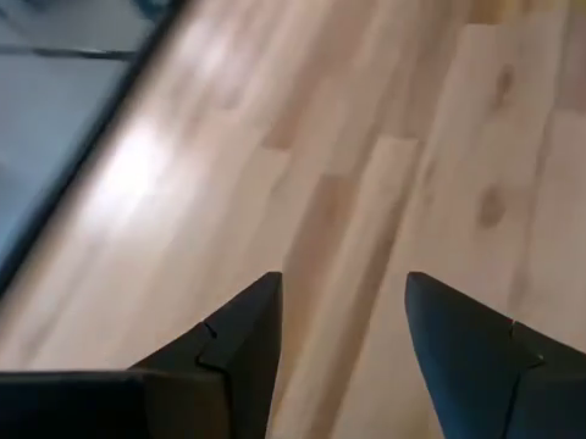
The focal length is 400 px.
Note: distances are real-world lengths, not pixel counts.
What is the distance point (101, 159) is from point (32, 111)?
225.4 cm

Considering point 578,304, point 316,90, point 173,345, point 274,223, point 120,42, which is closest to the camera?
point 173,345

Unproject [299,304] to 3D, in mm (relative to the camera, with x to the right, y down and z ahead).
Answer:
(6, 71, 330)

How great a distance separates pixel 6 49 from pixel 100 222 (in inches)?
123.09

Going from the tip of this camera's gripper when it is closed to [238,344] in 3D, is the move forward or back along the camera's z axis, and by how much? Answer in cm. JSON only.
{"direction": "back", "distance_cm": 4.3}

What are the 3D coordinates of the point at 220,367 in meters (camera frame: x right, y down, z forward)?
(-0.011, 0.022, 0.058)

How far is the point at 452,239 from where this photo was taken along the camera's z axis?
305 millimetres

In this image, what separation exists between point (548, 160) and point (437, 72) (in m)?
0.14

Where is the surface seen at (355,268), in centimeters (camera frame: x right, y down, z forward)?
(5.2, 4.1, 32.5)

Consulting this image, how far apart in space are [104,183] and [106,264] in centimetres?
11.6

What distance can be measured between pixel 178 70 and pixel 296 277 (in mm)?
363

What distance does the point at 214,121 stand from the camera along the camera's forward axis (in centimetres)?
47.3

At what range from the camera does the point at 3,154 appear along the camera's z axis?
223.9 cm

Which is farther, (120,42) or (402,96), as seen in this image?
(120,42)

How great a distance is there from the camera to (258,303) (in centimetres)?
8.4

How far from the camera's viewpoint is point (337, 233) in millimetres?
346

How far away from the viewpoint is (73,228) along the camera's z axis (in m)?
0.48

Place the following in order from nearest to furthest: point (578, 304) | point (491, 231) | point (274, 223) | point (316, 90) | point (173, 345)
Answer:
point (173, 345) < point (578, 304) < point (491, 231) < point (274, 223) < point (316, 90)

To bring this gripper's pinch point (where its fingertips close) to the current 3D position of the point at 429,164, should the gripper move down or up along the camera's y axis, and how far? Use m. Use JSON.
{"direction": "up", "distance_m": 0.069}

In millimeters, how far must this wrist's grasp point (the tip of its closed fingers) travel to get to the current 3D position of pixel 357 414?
207

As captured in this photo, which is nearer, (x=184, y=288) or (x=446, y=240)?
(x=446, y=240)

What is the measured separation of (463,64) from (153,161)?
1.177ft

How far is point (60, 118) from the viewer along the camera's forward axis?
86.26 inches

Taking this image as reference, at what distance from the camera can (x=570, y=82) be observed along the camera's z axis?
12.75 inches

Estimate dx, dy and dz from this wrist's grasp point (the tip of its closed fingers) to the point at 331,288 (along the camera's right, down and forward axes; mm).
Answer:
(16, 37, 216)

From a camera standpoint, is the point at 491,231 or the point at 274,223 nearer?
the point at 491,231

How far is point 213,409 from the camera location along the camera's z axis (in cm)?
5.2
